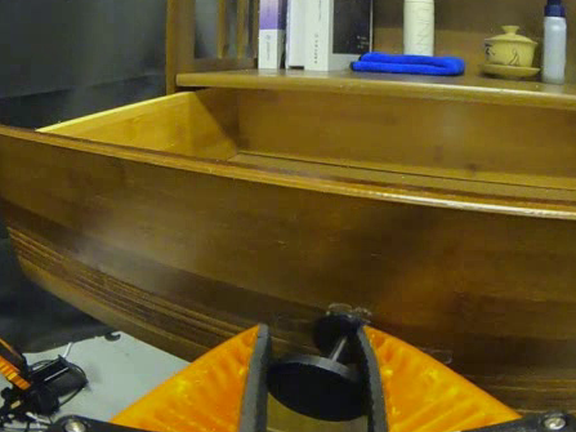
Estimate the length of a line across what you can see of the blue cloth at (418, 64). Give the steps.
Physical span ≈ 14.4 cm
Endpoints: (356, 61), (464, 67)
Span in the image = sqrt((464 - 356)^2 + (67 - 61)^2) = 108 px
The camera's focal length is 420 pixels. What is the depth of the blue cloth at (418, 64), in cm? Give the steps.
Depth = focal length * physical span / span in the image = 420 * 14.4 / 108 = 56.0 cm
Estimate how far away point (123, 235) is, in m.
0.181
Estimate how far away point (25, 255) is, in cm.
23.8
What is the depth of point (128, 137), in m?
0.345
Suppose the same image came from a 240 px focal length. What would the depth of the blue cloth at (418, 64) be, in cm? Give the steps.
Depth = focal length * physical span / span in the image = 240 * 14.4 / 108 = 32.0 cm
